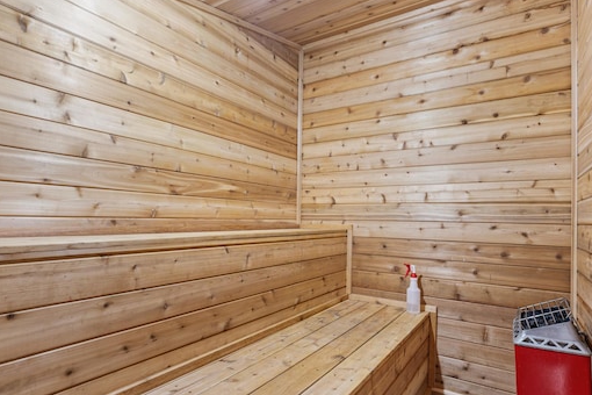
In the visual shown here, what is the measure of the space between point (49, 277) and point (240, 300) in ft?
2.92

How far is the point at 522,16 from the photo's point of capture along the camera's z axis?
2203mm

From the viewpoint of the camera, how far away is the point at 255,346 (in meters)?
1.76

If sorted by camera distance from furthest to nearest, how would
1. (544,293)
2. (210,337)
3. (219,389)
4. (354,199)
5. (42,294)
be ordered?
1. (354,199)
2. (544,293)
3. (210,337)
4. (219,389)
5. (42,294)

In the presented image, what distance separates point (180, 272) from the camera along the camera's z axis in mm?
1481

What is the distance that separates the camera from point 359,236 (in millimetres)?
2716

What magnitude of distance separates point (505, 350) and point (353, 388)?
1.39 meters

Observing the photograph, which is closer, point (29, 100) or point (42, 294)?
point (42, 294)

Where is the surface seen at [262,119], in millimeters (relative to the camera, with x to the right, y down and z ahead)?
(-251, -589, 2686)

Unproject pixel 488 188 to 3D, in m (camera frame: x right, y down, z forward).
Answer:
(1.23, -0.05, 2.24)

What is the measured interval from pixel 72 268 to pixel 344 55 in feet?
8.15

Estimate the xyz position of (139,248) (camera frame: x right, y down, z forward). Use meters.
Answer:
(-0.60, 0.20, 1.33)

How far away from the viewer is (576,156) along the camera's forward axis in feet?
6.46

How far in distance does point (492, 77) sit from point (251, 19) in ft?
5.46

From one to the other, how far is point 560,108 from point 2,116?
9.14 feet

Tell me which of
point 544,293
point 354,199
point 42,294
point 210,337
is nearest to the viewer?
point 42,294

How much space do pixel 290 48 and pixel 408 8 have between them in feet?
3.18

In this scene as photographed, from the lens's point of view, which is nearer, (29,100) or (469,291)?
(29,100)

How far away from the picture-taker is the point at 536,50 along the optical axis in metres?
2.16

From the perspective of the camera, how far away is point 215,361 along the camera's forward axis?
1581mm

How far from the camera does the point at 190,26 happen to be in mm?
2174

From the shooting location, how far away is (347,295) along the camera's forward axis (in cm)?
272

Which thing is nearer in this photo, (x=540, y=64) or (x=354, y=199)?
(x=540, y=64)
